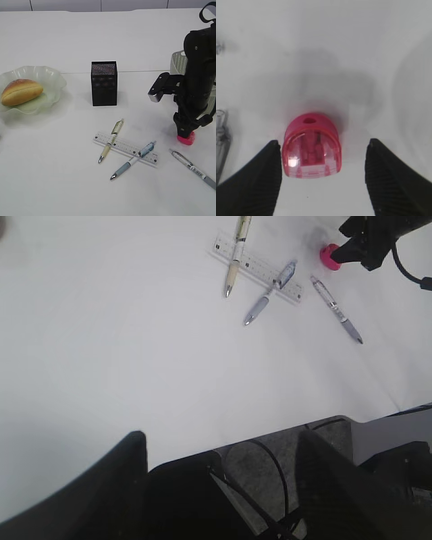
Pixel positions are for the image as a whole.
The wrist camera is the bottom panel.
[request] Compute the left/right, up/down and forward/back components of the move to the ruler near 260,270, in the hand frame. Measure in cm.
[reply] 6.1 centimeters right / 2.8 centimeters up / 42.4 centimeters forward.
